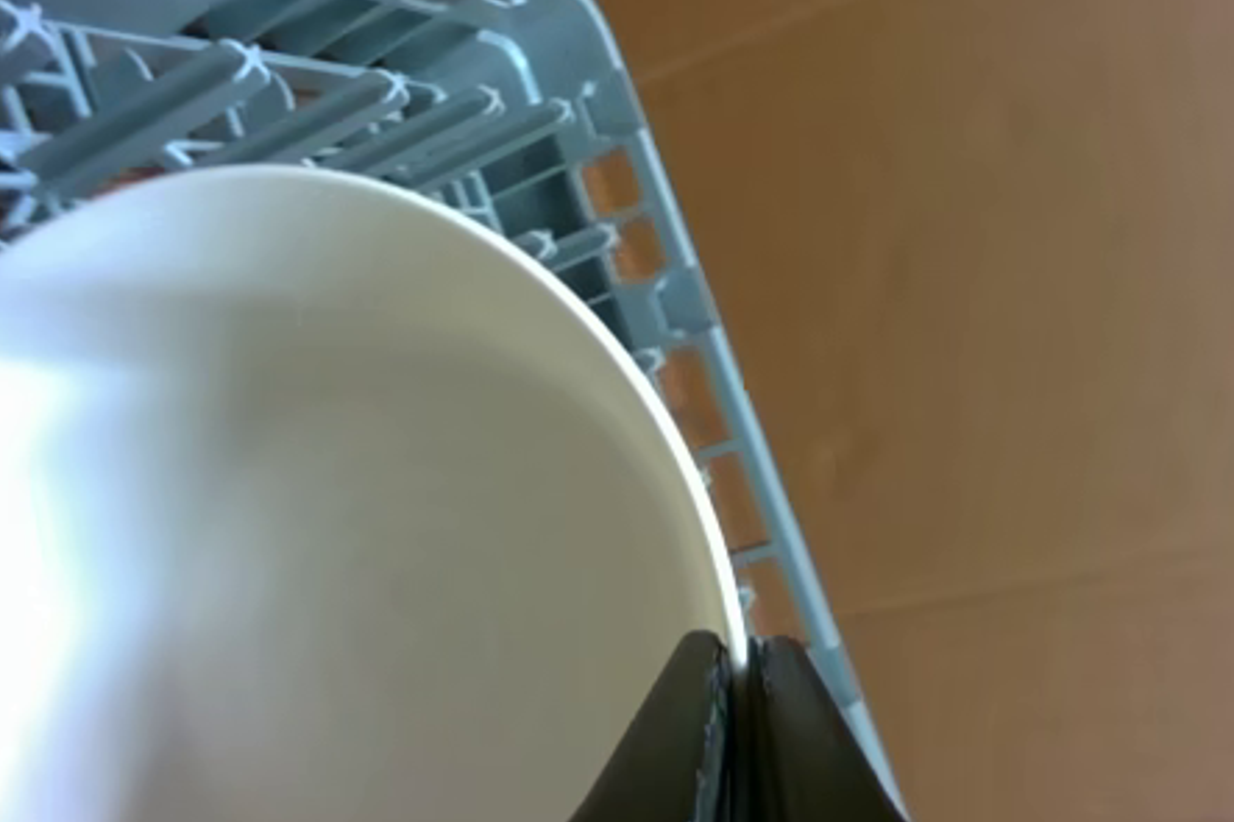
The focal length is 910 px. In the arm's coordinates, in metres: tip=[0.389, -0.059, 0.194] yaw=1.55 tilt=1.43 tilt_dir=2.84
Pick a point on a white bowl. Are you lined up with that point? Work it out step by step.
White bowl: at (288, 550)
Where the gripper would land, going straight down: (190, 812)
Offset right in the image ~ -0.012 m (measured in the arm's xy plane; from this camera angle, the point appears right of the landing spot)
Offset up in the image ~ 0.030 m
Image right, in the arm's axes = (cos(yaw), sin(yaw)) = (cos(1.55), sin(1.55)) = (0.021, 1.000)
Image up, in the arm's axes = (-sin(yaw), cos(yaw)) = (-1.000, 0.021)
Move = offset right * image right + offset up * image up = -0.012 * (0.021, 1.000) + 0.030 * (-1.000, 0.021) = (-0.030, -0.011) m
Goal = tip + move = (0.389, -0.059) + (-0.030, -0.011) = (0.359, -0.070) m
Distance to move = sqrt((-0.030)**2 + (-0.011)**2) = 0.032 m
Lined up (within 0.02 m)? 0.032 >= 0.02, so no
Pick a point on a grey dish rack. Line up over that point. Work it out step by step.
Grey dish rack: at (338, 34)
Where the gripper would land, going straight down: (190, 812)
Offset right in the image ~ -0.025 m (measured in the arm's xy plane; from this camera angle, the point appears right of the landing spot)
Offset up in the image ~ 0.272 m
Image right, in the arm's axes = (cos(yaw), sin(yaw)) = (cos(1.55), sin(1.55)) = (0.021, 1.000)
Image up, in the arm's axes = (-sin(yaw), cos(yaw)) = (-1.000, 0.021)
Move = offset right * image right + offset up * image up = -0.025 * (0.021, 1.000) + 0.272 * (-1.000, 0.021) = (-0.273, -0.019) m
Goal = tip + move = (0.389, -0.059) + (-0.273, -0.019) = (0.116, -0.078) m
Distance to move = sqrt((-0.273)**2 + (-0.019)**2) = 0.274 m
Lined up already (within 0.02 m)? 0.274 >= 0.02, so no
